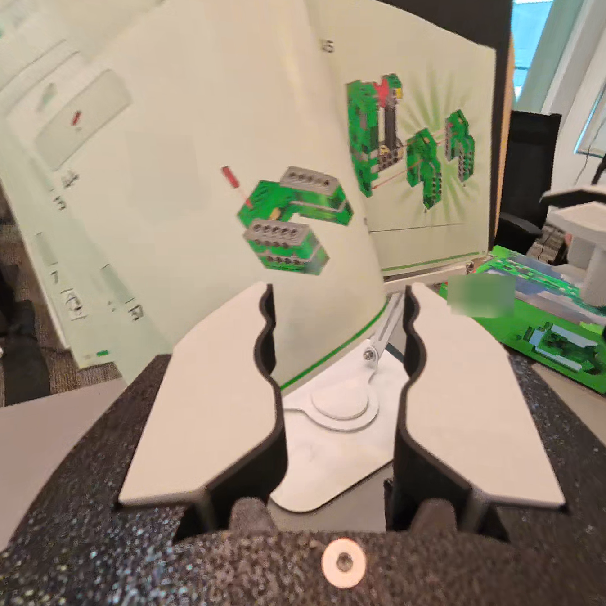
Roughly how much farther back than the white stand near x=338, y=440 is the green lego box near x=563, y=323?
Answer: ~10.3 cm.
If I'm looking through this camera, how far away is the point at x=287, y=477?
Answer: ~30.9 cm.
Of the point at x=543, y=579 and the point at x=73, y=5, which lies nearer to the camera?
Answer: The point at x=543, y=579.
